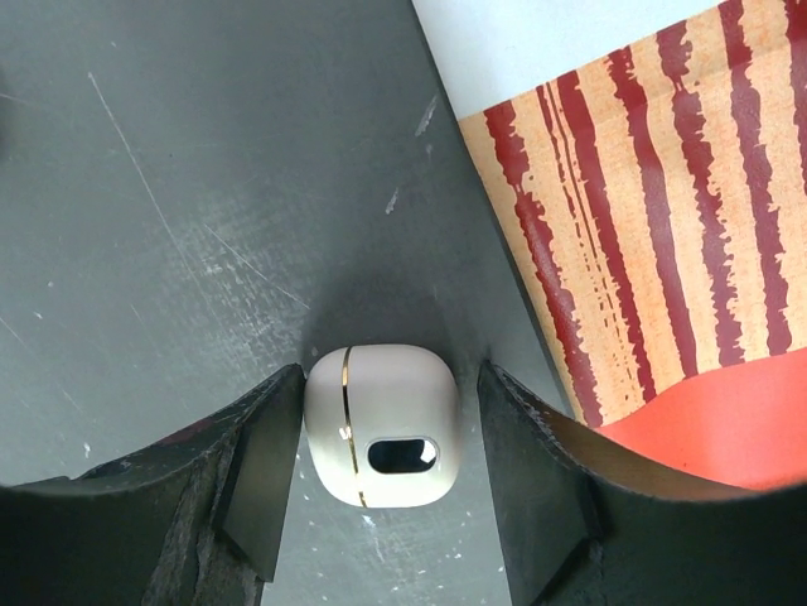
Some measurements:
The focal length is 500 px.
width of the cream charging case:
43 mm
